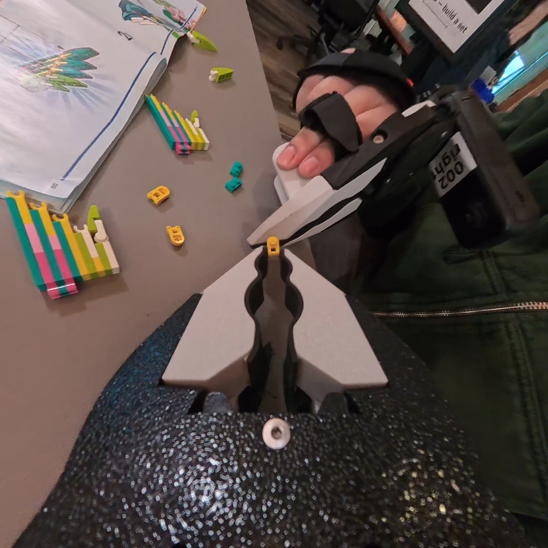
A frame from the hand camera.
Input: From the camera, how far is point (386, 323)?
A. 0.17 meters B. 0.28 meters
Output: B
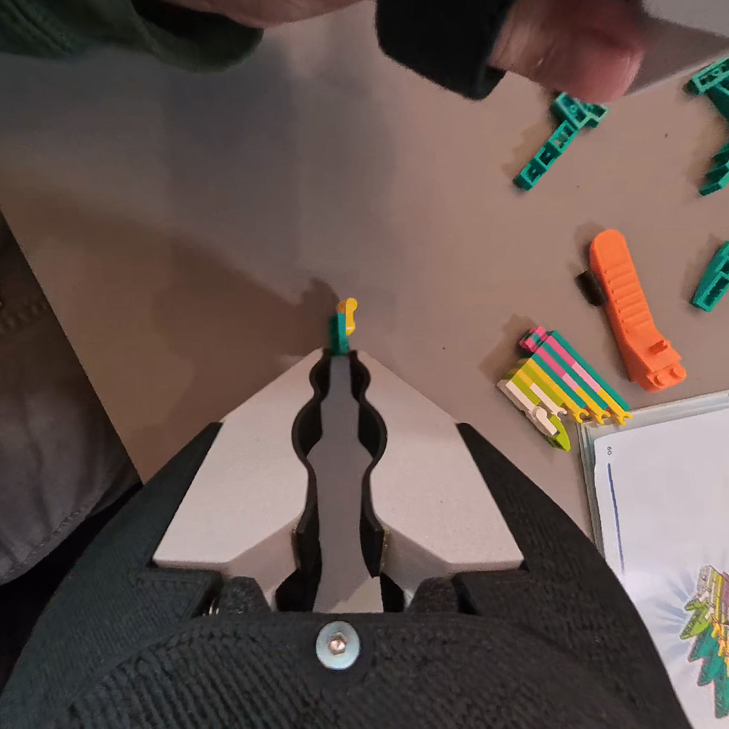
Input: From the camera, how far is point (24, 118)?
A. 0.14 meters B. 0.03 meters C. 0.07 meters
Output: A
